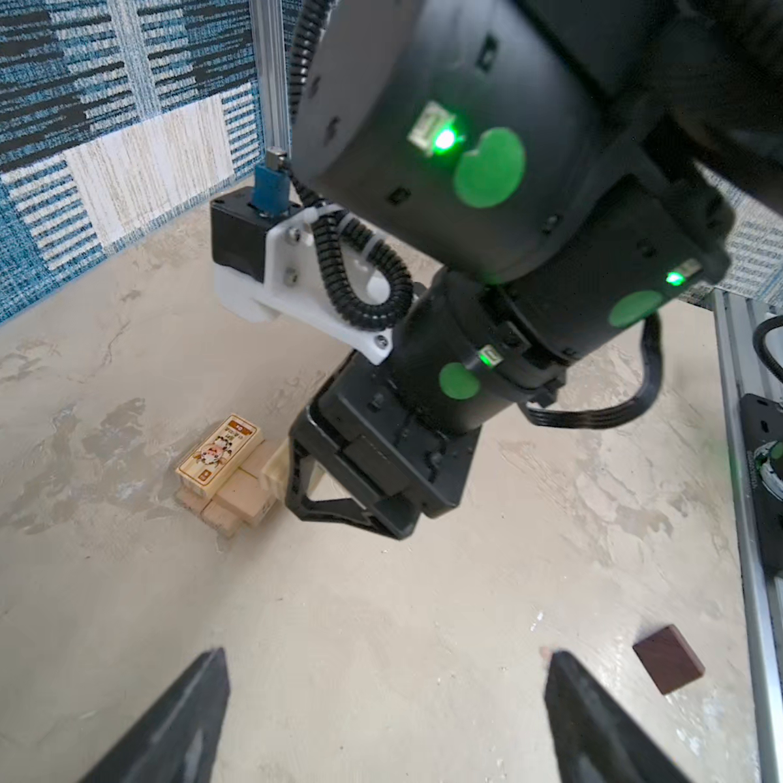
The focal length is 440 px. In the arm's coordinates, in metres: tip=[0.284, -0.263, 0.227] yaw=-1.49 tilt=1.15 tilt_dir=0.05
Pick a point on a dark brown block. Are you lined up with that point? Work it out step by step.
Dark brown block: pixel (667, 660)
Where the gripper would land, going straight down: (363, 716)
Error right in the picture: about 0.203 m
Error up in the picture: about 0.027 m
Picture right, in the arm's axes = (cos(yaw), sin(yaw)) = (cos(-1.49), sin(-1.49)) = (0.081, -0.997)
Picture up, in the arm's axes = (-sin(yaw), cos(yaw)) = (0.997, 0.081)
Move = error right * picture right + error up * picture up = 0.203 * (0.081, -0.997) + 0.027 * (0.997, 0.081) = (0.043, -0.200) m
Target = tip + move = (0.284, -0.263) + (0.043, -0.200) = (0.327, -0.463) m
Distance to move = sqrt(0.043^2 + (-0.200)^2) = 0.205 m
Lined up (within 0.02 m)? 0.205 >= 0.02, so no
